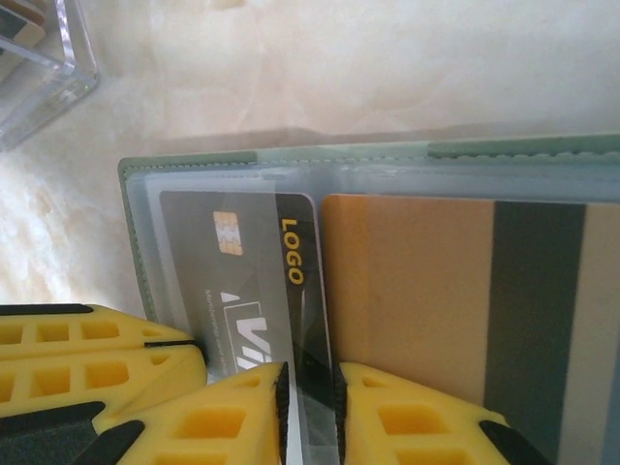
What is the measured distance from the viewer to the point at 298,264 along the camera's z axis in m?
0.08

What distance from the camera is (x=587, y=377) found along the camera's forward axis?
0.06 metres

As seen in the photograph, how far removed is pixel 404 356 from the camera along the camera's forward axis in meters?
0.08

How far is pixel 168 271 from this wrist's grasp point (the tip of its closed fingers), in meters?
0.06

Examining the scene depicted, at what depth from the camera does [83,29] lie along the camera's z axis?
0.13 m

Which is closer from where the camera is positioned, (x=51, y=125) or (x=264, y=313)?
(x=264, y=313)

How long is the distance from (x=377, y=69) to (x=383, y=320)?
5.2 centimetres

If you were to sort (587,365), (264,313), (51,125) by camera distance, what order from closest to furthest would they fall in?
1. (587,365)
2. (264,313)
3. (51,125)

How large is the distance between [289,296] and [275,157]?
0.04m

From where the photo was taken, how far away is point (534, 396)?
6.7 cm

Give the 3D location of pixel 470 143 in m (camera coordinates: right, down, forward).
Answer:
(0.029, -0.017, 0.070)

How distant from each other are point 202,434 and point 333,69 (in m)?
0.08

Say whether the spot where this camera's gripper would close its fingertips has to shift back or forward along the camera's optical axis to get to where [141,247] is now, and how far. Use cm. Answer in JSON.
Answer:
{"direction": "forward", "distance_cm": 3.1}

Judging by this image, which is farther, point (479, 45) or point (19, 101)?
point (19, 101)

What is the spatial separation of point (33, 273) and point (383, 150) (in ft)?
0.71

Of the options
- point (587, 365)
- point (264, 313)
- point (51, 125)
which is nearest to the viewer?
point (587, 365)

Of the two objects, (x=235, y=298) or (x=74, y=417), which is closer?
(x=74, y=417)

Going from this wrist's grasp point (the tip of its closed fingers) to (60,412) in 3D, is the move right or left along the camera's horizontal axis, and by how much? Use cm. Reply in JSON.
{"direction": "left", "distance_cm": 5.4}

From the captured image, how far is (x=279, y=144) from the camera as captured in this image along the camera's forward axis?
3.75 inches

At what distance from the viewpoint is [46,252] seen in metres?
0.19

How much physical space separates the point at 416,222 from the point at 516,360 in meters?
0.03

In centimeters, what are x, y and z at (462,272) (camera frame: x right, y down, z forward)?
(2.8, 0.7, 6.9)

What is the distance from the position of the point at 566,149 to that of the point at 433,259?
2.8 cm

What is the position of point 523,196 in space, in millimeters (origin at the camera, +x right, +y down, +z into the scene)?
(36, -7, 63)

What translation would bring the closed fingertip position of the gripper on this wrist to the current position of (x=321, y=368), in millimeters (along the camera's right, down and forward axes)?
(2, -4, -4)

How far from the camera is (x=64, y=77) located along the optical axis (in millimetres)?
144

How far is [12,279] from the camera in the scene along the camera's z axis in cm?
22.9
